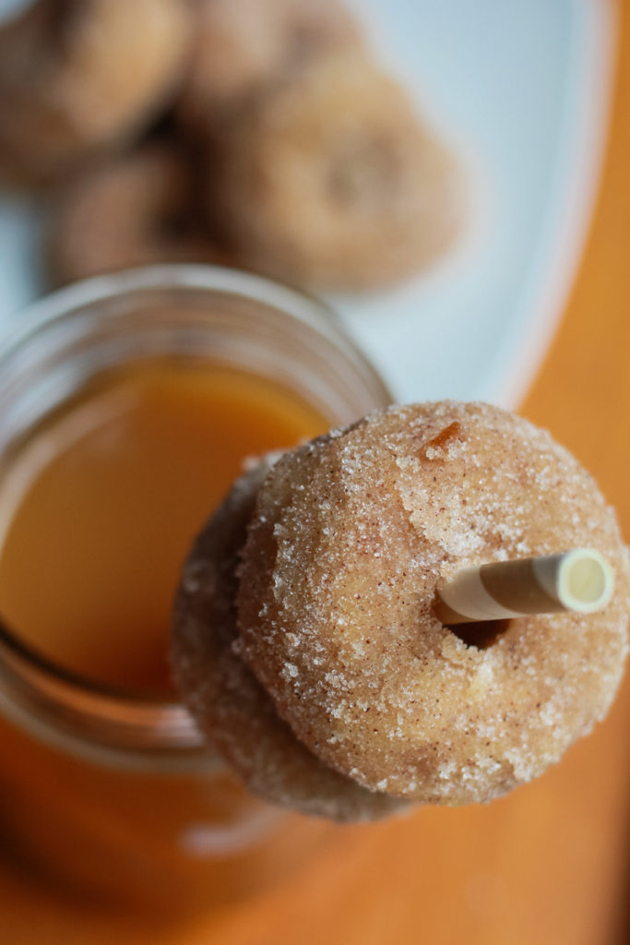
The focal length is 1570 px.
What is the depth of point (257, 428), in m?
0.309
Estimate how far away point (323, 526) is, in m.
0.199
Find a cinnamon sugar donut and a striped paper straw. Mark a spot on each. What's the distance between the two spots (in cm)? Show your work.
Cinnamon sugar donut: pixel (238, 687), depth ≈ 23.1 cm
Striped paper straw: pixel (527, 588), depth ≈ 17.9 cm
Difference across the image ≈ 4.0 cm
Depth difference = 23.1 − 17.9 = 5.2 cm
Total distance = √(difference across the image² + depth difference²) = √(4.0² + 5.2²) = 6.6 cm
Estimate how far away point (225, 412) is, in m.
0.311
